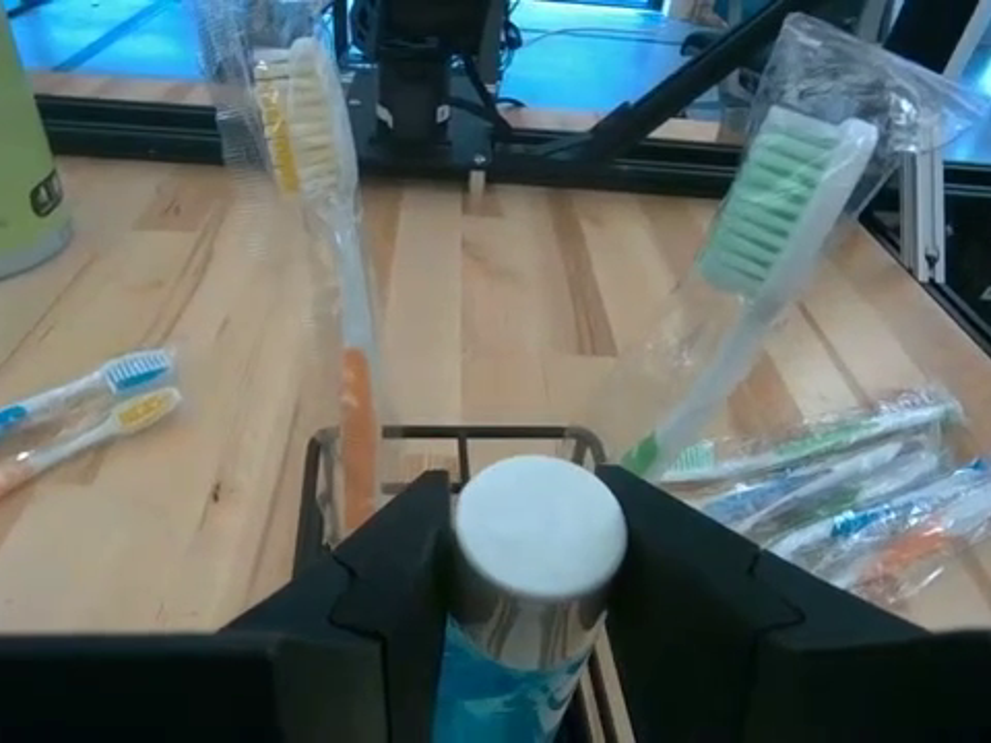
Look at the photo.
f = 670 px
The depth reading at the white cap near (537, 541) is 3 in.
